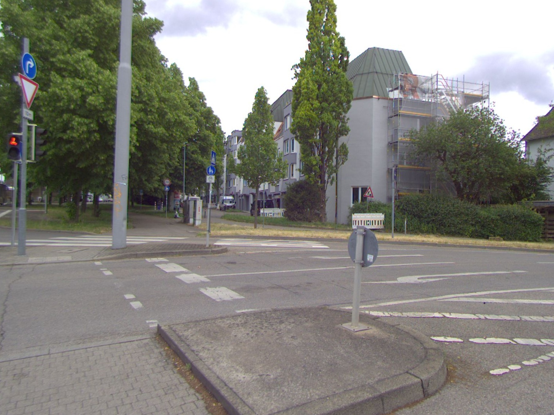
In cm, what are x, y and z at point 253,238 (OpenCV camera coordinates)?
(-79, 103, 1304)

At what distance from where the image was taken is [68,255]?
28.1 feet

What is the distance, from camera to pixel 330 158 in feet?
85.2

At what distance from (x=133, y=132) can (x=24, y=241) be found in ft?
22.8

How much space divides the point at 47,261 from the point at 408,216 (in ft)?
69.2

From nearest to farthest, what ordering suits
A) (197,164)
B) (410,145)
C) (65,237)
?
(65,237), (410,145), (197,164)

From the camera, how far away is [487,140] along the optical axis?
22.7m

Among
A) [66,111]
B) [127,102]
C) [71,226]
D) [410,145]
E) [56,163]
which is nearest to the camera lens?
[127,102]

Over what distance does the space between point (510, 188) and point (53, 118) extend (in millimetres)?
31898

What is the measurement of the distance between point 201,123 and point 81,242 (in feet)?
88.9

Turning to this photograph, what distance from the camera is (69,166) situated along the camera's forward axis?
18.0m

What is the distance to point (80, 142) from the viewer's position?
15.9 m

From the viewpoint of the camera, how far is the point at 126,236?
12.5 m

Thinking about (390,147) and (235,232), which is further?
(390,147)

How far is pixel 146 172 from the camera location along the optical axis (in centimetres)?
1998

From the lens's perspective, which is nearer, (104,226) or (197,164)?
(104,226)

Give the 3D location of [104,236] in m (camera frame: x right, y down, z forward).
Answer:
(-5.40, 0.88, 11.88)

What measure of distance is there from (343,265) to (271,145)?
44.1 feet

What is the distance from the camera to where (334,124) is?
81.2ft

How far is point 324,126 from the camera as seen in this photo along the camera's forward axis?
25.2 m

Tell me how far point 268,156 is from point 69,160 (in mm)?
9651

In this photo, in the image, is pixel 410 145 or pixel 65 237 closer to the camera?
pixel 65 237

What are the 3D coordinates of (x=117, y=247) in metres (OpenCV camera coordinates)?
(-3.99, 0.96, 9.50)
